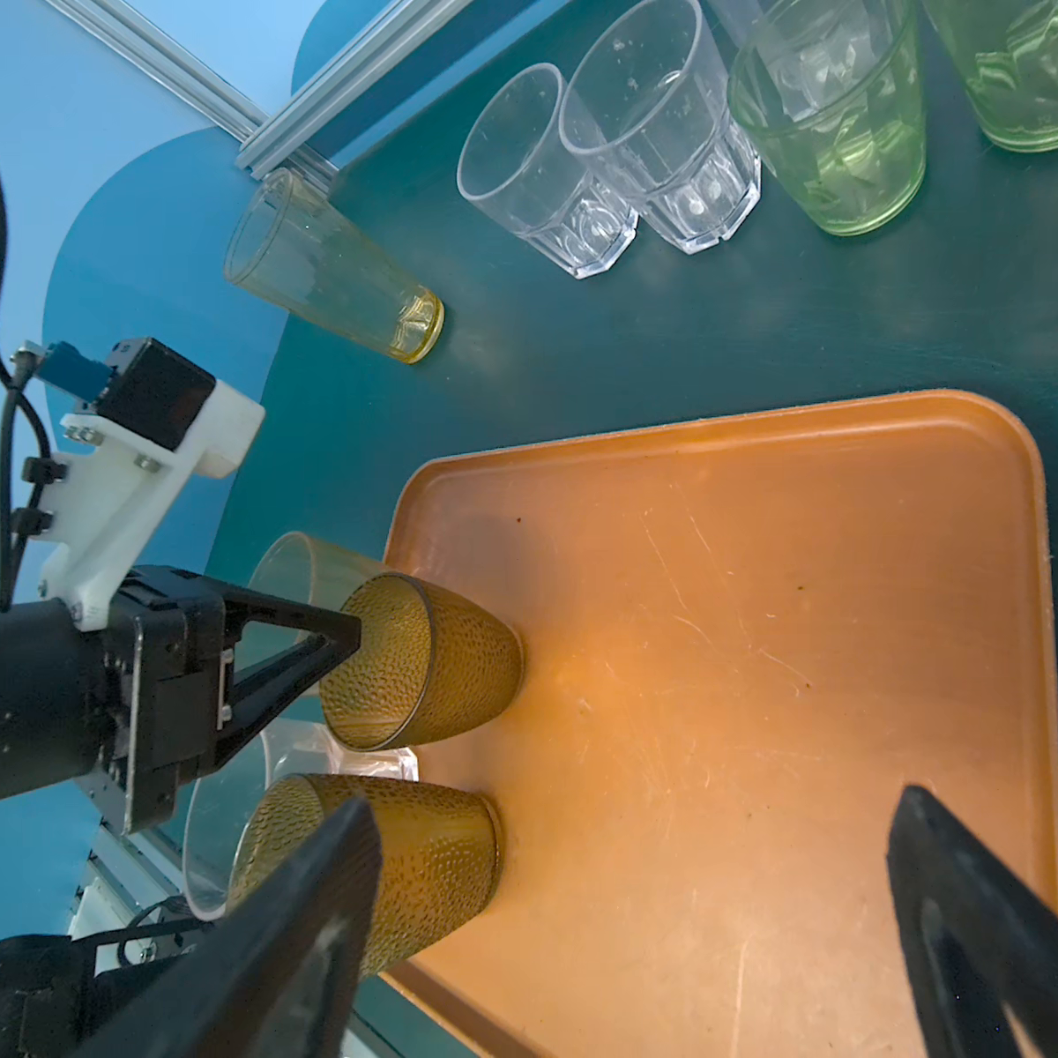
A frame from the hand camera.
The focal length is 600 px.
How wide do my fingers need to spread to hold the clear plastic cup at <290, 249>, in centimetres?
7.0 cm
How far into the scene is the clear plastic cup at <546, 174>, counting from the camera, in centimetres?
32.7 cm
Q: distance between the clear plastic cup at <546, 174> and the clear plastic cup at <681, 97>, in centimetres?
8.8 cm
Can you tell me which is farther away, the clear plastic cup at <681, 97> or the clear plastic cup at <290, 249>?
the clear plastic cup at <290, 249>
